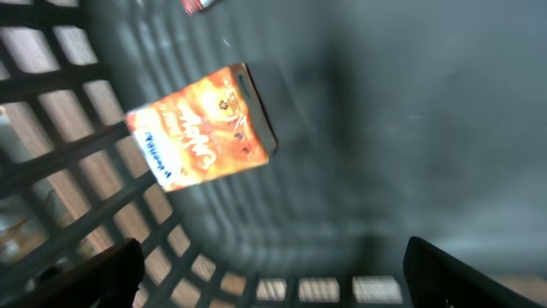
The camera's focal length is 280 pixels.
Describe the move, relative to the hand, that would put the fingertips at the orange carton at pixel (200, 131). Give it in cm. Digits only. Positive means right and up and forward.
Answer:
(-4, 2, 7)
